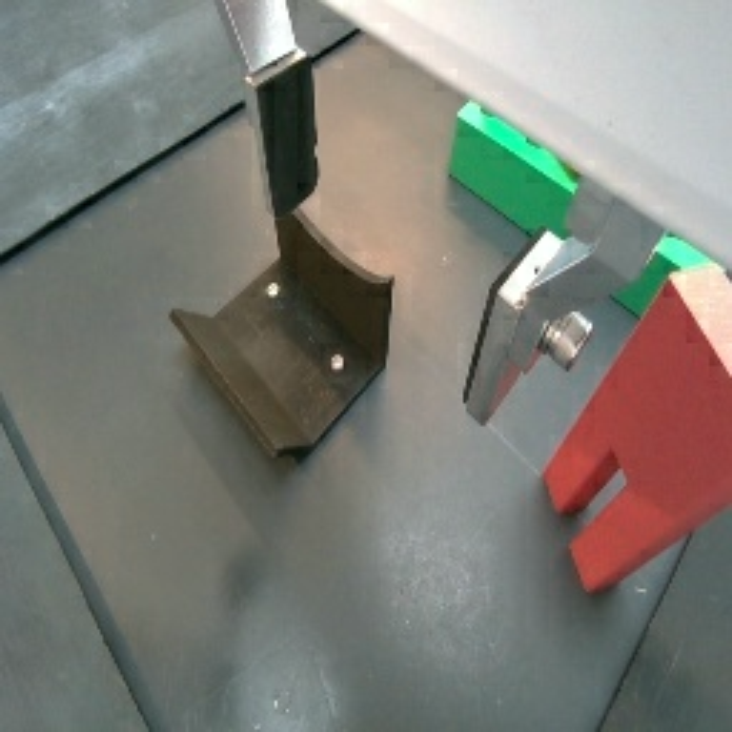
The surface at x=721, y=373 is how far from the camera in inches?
About 6.6 inches.
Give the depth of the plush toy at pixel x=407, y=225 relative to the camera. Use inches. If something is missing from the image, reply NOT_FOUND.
NOT_FOUND
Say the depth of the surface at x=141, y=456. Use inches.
About 12.2 inches.
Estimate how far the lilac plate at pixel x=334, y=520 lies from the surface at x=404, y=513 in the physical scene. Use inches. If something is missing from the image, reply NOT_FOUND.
NOT_FOUND
